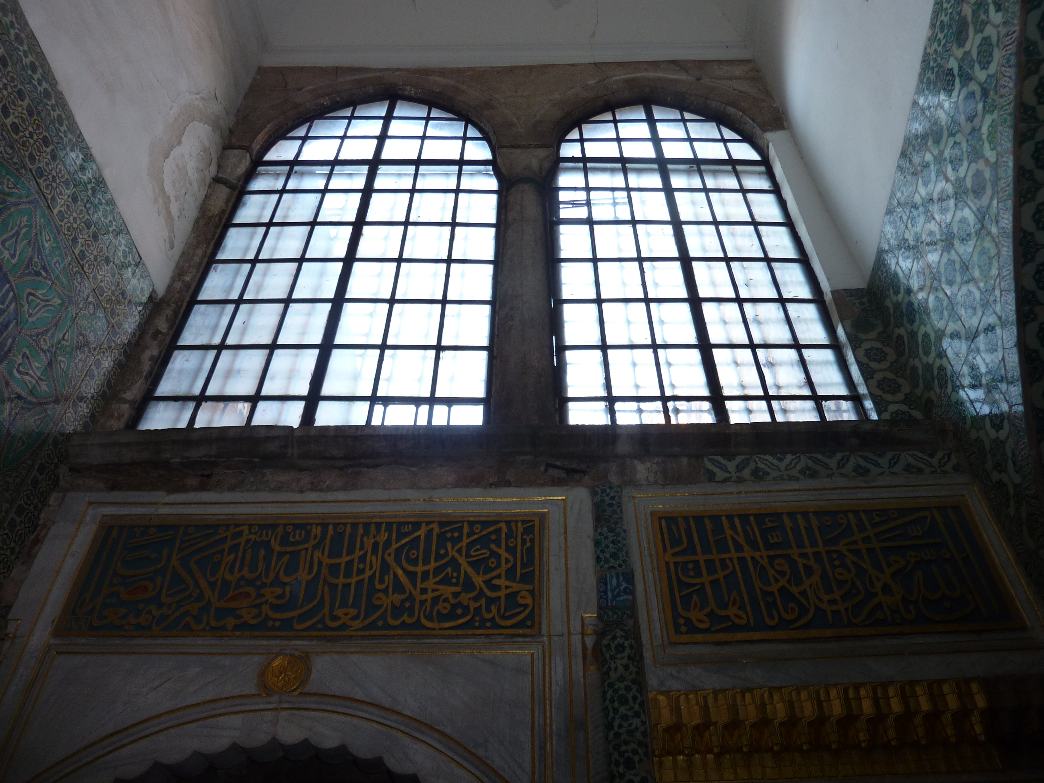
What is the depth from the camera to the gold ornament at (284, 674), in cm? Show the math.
Edges: (258, 673), (310, 673)
Real size across the view ≈ 19.3 cm
Size in the image = 310 − 258 = 52 px
Focal length ≈ 770 px
Distance from the camera = focal length × real size ÷ size in the image = 770 × 19.3 ÷ 52 = 285.8 cm
